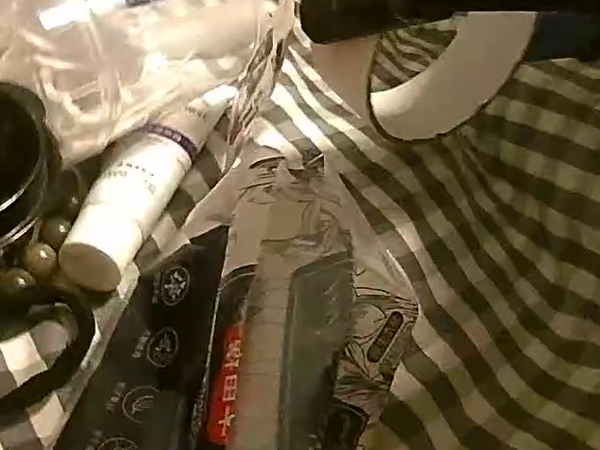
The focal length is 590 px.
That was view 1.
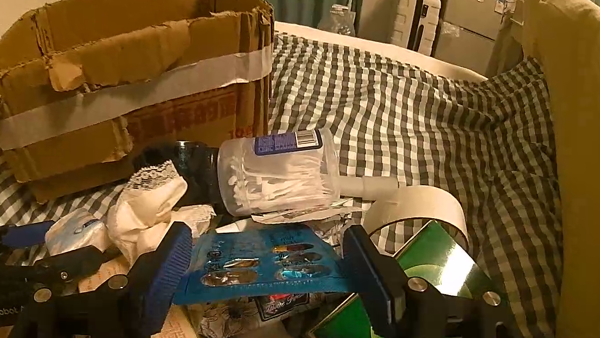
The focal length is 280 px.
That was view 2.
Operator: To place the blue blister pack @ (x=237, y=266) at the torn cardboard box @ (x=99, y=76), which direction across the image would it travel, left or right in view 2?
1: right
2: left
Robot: 2
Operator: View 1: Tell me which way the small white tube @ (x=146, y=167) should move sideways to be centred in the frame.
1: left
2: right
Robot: 2
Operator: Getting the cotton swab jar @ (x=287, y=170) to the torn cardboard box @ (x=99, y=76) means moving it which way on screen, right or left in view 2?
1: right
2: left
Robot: 2
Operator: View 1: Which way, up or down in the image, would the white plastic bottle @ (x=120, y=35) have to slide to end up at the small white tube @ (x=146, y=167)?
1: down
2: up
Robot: 1
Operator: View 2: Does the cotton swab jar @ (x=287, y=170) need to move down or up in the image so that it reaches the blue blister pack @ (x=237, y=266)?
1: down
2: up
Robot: 1
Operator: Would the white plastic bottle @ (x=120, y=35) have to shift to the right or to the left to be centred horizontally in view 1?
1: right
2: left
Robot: 1
